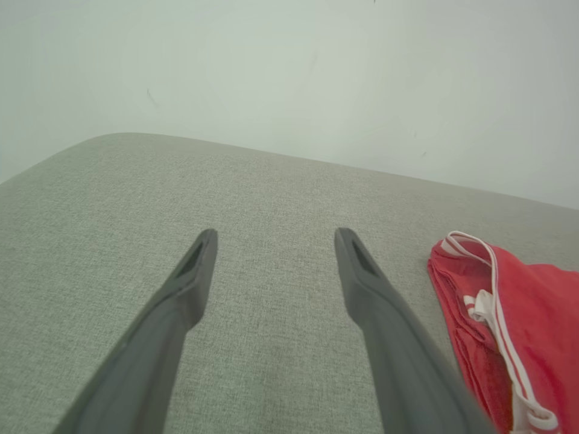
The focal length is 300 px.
How far does the surface at (566, 354) sit from the garment at (549, 320)? Tell me briefly.
Answer:
The 3D distance between the garment at (549, 320) and the surface at (566, 354) comes to 0.025 m.
Taking depth into account, what's the distance between the surface at (301, 225) and the surface at (187, 101)? Tell me briefly.
Answer:
The straight-line distance between the surface at (301, 225) and the surface at (187, 101) is 0.448 m.
Give the depth of the surface at (4, 44) relative to the camera. Tell me briefly.
Answer:
Looking through the camera, the surface at (4, 44) is about 0.546 m away.
